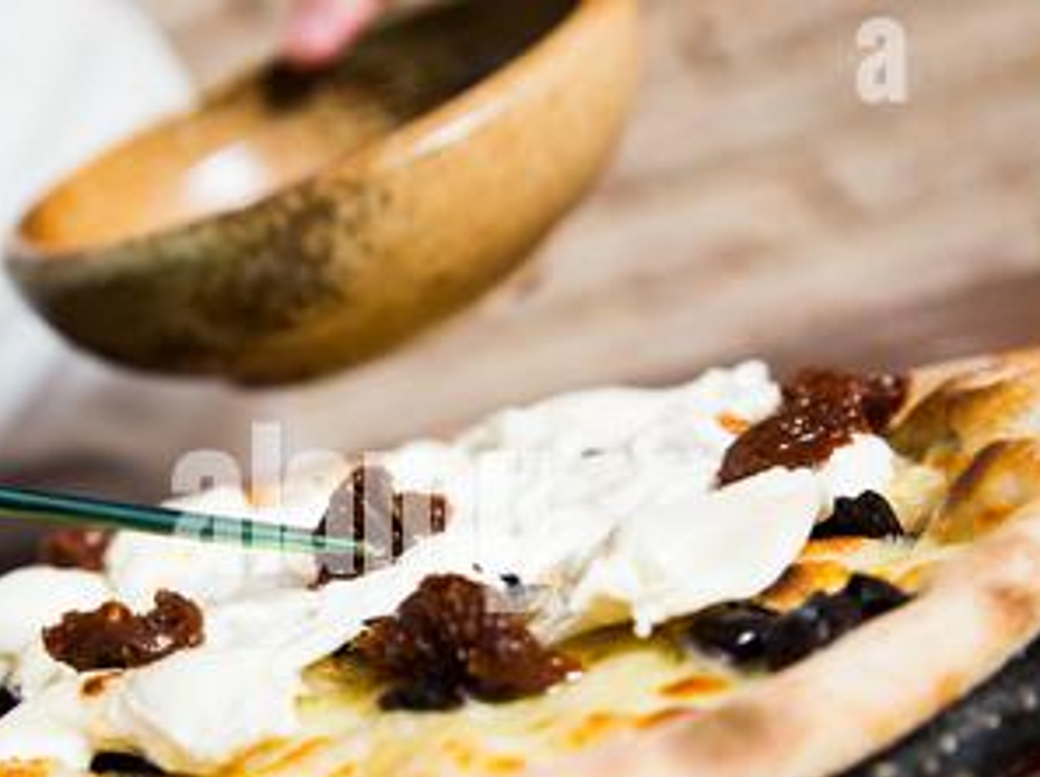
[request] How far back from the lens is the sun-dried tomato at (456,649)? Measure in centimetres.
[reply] 56.3
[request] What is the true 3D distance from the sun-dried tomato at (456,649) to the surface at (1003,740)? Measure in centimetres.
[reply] 9.9
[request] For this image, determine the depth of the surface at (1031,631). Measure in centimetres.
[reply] 53.7
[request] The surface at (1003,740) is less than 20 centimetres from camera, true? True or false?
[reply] false
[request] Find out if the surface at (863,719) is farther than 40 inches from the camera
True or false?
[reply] false
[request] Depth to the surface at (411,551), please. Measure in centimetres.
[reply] 62.2
